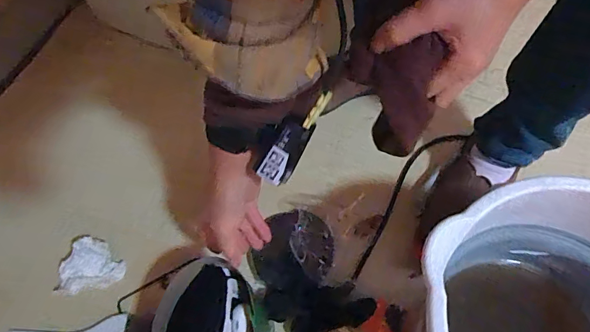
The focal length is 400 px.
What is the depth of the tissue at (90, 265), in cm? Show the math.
Edge pixels: (58, 266), (126, 266)
Physical span ≈ 9.1 cm
Span in the image = 126 - 58 = 68 px
Depth = focal length · physical span / span in the image = 400 · 9.1 / 68 = 53.5 cm
